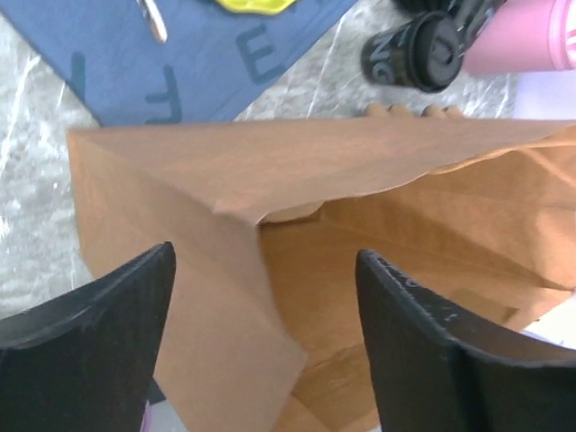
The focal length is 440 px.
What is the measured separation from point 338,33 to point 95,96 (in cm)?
29.7

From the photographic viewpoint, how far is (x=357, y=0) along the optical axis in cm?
52.2

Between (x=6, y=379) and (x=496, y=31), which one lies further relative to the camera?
(x=496, y=31)

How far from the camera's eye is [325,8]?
19.54 inches

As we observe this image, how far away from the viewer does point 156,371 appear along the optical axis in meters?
0.21

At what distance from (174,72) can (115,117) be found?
0.07 metres

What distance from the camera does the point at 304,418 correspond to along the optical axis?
19.7 cm

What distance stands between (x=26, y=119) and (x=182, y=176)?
24.5 centimetres

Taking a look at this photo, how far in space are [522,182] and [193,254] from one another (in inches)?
9.40

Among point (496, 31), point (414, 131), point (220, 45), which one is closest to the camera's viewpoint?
point (414, 131)

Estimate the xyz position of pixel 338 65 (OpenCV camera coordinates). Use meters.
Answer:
(0.062, -0.185, 0.530)

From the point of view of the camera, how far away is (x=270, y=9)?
43.9 cm

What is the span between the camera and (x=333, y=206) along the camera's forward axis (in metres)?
0.47

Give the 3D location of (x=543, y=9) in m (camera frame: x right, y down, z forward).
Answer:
(0.328, -0.265, 0.547)

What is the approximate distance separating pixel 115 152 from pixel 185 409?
14.9 centimetres

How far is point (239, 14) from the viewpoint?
0.44m

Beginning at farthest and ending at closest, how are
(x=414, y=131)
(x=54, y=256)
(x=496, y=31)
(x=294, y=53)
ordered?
(x=496, y=31) → (x=294, y=53) → (x=54, y=256) → (x=414, y=131)

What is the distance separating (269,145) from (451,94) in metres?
0.51

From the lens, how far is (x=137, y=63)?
38.9 centimetres

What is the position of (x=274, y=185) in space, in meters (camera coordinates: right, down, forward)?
(-0.006, -0.012, 0.174)

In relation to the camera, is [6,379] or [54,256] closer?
[6,379]

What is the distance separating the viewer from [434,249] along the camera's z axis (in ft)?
1.22

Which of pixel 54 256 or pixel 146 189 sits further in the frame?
pixel 54 256
